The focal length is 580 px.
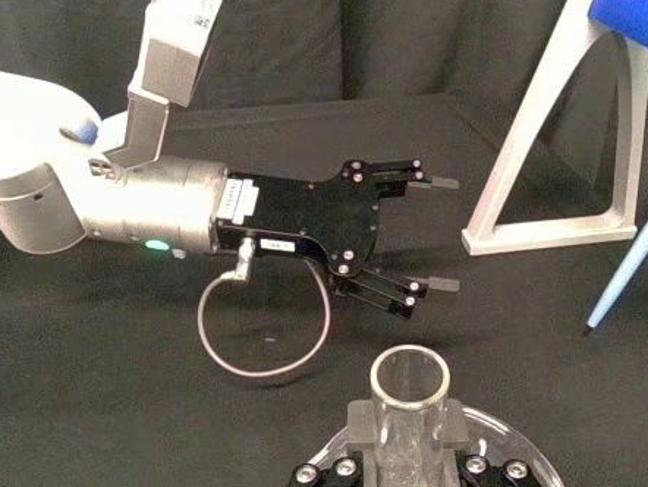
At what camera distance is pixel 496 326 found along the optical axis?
435 millimetres

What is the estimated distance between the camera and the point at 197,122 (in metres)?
0.724

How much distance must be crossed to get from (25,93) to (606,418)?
424 millimetres

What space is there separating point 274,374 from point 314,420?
46mm

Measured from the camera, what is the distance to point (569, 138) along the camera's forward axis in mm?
809

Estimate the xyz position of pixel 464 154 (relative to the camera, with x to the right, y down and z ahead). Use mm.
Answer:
(160, -101, 650)

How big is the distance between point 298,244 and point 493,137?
418mm

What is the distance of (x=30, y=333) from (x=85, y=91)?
399mm

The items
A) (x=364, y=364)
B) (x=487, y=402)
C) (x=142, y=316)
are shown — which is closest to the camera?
(x=487, y=402)

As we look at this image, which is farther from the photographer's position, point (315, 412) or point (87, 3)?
point (87, 3)

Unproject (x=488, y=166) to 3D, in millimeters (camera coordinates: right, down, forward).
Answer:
(183, -85, 627)

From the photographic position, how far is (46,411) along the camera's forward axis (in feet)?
1.239

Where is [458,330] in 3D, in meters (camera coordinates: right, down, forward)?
(0.101, 0.066, 0.430)

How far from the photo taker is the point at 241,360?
1.335ft

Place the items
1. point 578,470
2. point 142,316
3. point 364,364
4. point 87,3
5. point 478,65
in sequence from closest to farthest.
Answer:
1. point 578,470
2. point 364,364
3. point 142,316
4. point 87,3
5. point 478,65

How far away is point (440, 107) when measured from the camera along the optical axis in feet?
2.448

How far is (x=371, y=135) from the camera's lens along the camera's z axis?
0.690 meters

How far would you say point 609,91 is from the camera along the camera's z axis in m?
0.774

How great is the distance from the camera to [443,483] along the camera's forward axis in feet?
0.468

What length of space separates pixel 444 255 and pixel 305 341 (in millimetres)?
156

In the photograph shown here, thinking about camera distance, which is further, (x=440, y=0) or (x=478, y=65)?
(x=478, y=65)

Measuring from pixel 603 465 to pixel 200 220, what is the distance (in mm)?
288

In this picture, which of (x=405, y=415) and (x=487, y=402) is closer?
(x=405, y=415)
